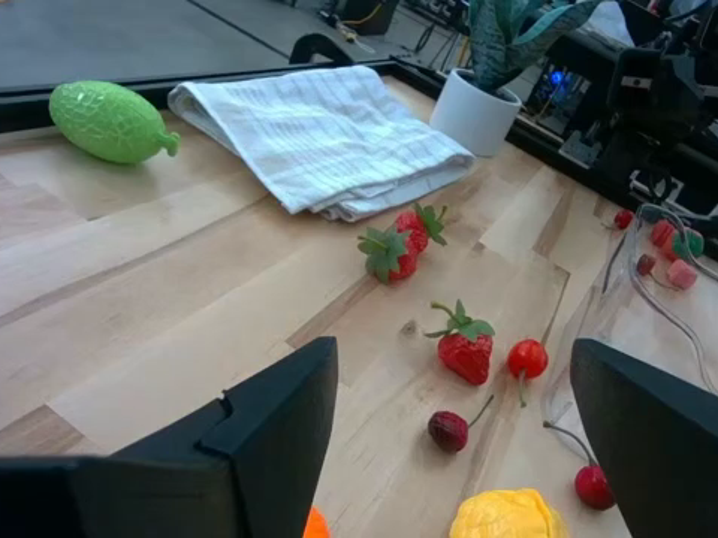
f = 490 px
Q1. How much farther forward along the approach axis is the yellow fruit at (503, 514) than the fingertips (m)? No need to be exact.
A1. 0.05 metres

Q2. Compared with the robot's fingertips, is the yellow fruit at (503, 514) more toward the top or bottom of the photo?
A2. bottom

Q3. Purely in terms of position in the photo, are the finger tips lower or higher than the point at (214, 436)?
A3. higher

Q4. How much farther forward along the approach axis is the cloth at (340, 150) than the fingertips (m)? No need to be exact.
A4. 0.34 metres

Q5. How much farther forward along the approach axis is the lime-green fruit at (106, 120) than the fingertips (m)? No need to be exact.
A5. 0.21 metres

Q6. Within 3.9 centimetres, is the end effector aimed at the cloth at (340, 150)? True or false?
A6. false

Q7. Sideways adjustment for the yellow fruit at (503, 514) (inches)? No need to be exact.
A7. 1 inch right

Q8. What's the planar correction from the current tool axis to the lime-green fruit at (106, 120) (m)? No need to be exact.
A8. 0.19 metres left / 0.05 metres up

